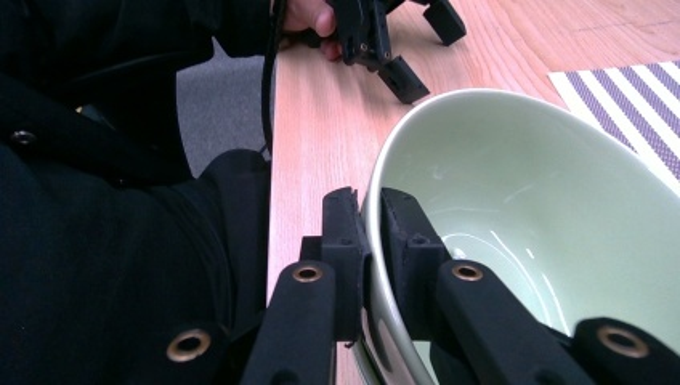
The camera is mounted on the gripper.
How far away does the pale green bowl seen at 520,209 sit from the point where this was shot, in inches?
6.2 inches
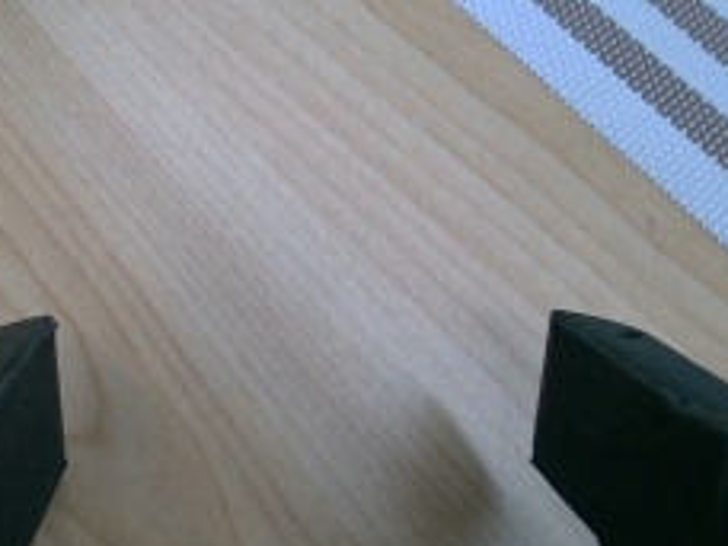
How far away does the placemat seen at 723,87 sit from the point where this was shot, in inches?
6.5 inches
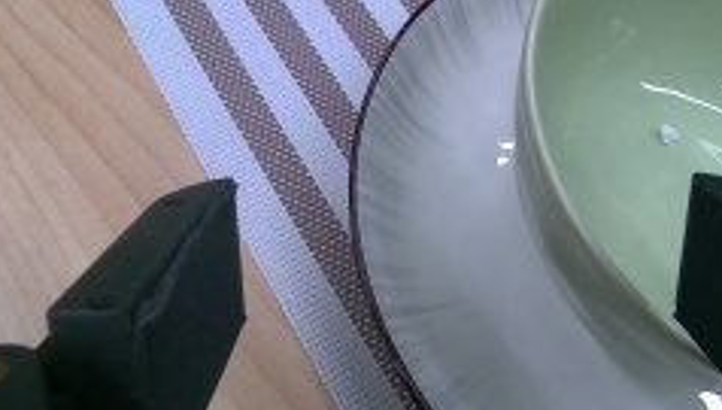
How far away does the plate seen at 450,262 sit from the point where this was shot, in inches?
7.1 inches
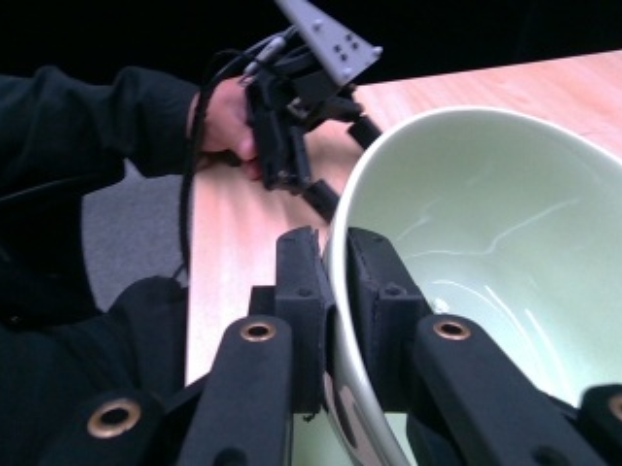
How far away does the spot at 255,352 sit from the point where this was shot, in inches?
2.4 inches
